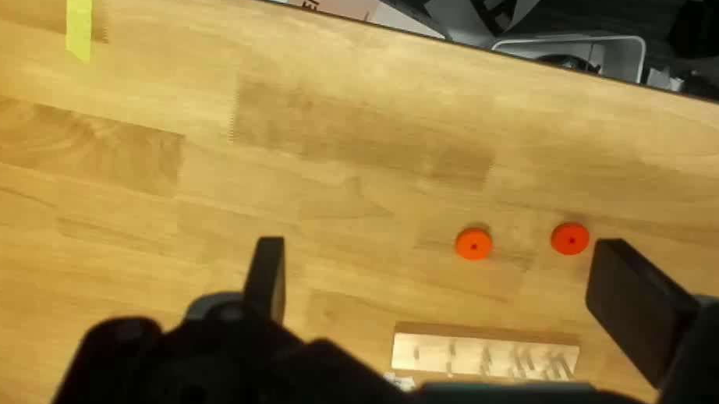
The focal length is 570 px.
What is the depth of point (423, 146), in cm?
59.1
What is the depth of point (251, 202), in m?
0.631
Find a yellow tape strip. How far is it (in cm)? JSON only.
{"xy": [79, 13], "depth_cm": 55.8}
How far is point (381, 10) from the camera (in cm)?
99.3
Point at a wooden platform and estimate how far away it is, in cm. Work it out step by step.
Position in the image: (444, 352)
Edge pixels: (391, 350), (577, 360)
Span in pixels = sqrt((577 - 391)^2 + (360 - 350)^2) = 186 px
Actual span ≈ 21.8 cm
Distance = focal length * actual span / span in pixels = 570 * 21.8 / 186 = 66.8 cm
